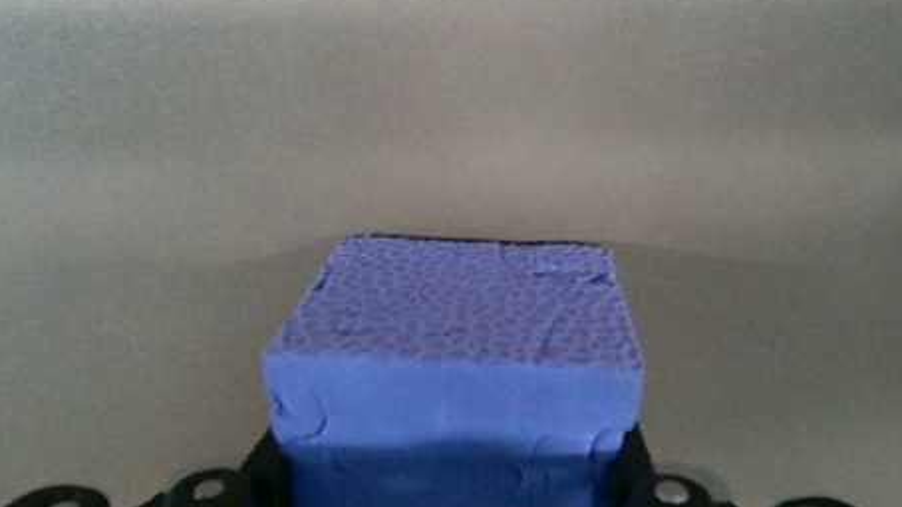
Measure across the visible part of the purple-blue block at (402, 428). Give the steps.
Real size ≈ 5.8 cm
Endpoints: (275, 429), (631, 427)
Size in pixels = √((631 − 275)² + (429 − 427)²) = 356 px
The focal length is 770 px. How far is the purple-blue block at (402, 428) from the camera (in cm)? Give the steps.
Depth = focal length × real size ÷ size in pixels = 770 × 5.8 ÷ 356 = 12.5 cm
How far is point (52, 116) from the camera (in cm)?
16.9
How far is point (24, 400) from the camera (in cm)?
18.4
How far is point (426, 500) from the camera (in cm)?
12.8
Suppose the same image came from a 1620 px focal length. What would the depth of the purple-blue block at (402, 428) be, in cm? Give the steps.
Depth = focal length × real size ÷ size in pixels = 1620 × 5.8 ÷ 356 = 26.4 cm
